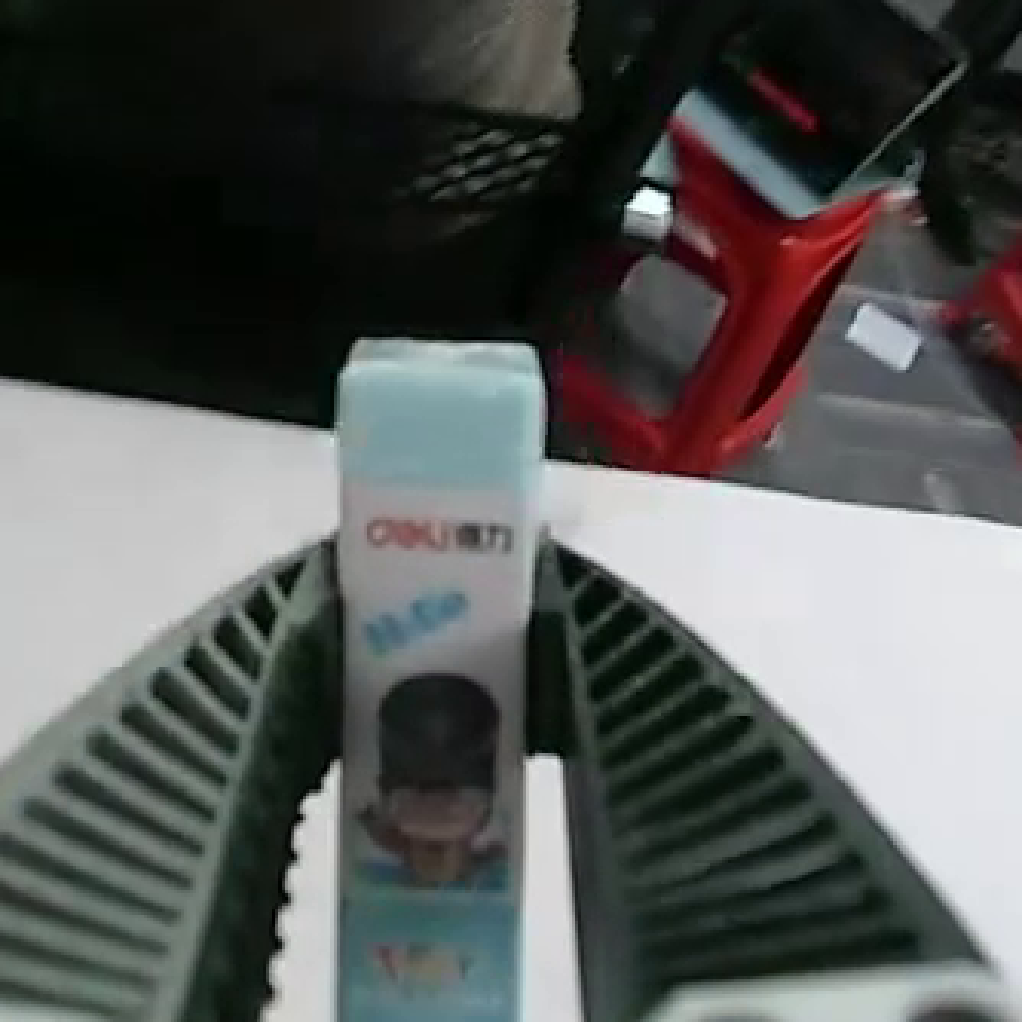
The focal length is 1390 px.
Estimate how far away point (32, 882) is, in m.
0.09
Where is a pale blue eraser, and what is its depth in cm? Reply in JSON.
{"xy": [439, 478], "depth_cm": 12.3}
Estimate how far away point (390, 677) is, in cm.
12.4
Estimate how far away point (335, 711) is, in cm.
12.3
